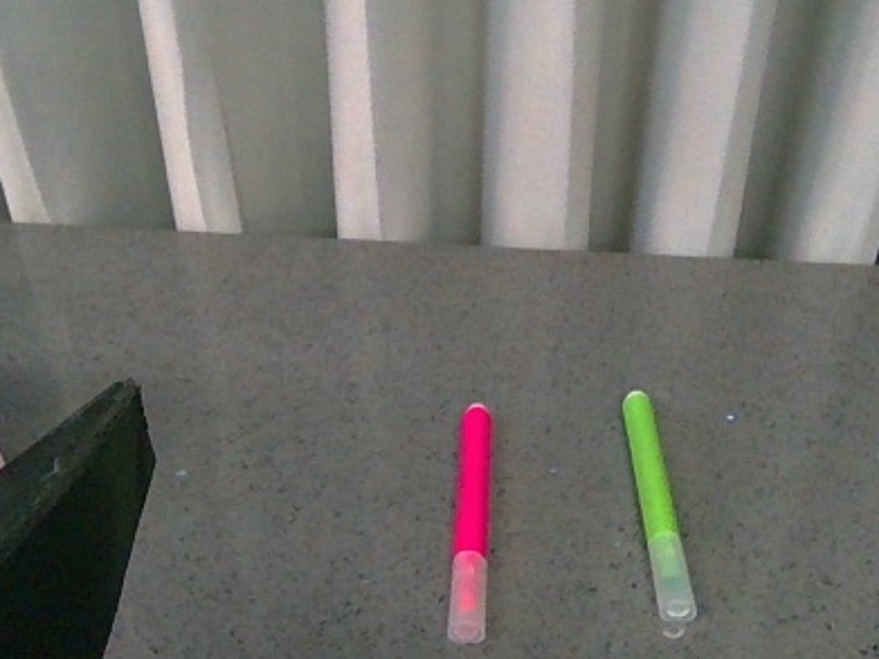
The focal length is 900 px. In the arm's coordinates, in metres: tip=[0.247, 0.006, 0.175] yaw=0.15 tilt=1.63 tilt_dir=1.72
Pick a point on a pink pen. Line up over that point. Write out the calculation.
Pink pen: pixel (473, 520)
Where the gripper would land: below the picture
Error right in the picture: about 0.005 m
Error up in the picture: about 0.230 m
Picture right, in the arm's axes = (cos(yaw), sin(yaw)) = (cos(0.15), sin(0.15)) = (0.989, 0.149)
Picture up, in the arm's axes = (-sin(yaw), cos(yaw)) = (-0.149, 0.989)
Move = error right * picture right + error up * picture up = 0.005 * (0.989, 0.149) + 0.230 * (-0.149, 0.989) = (-0.029, 0.228) m
Target = tip + move = (0.247, 0.006) + (-0.029, 0.228) = (0.218, 0.234) m
Length of the move = sqrt((-0.029)^2 + 0.228^2) = 0.230 m
Lined up before moving (within 0.02 m)? 0.230 >= 0.02, so no
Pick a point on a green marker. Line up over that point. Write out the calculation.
Green marker: pixel (655, 502)
Where the gripper would land: below the picture
Error right in the picture: about 0.093 m
Error up in the picture: about 0.239 m
Picture right, in the arm's axes = (cos(yaw), sin(yaw)) = (cos(0.15), sin(0.15)) = (0.989, 0.149)
Picture up, in the arm's axes = (-sin(yaw), cos(yaw)) = (-0.149, 0.989)
Move = error right * picture right + error up * picture up = 0.093 * (0.989, 0.149) + 0.239 * (-0.149, 0.989) = (0.056, 0.250) m
Target = tip + move = (0.247, 0.006) + (0.056, 0.250) = (0.303, 0.256) m
Length of the move = sqrt(0.056^2 + 0.250^2) = 0.256 m
Lined up before moving (within 0.02 m)? 0.256 >= 0.02, so no
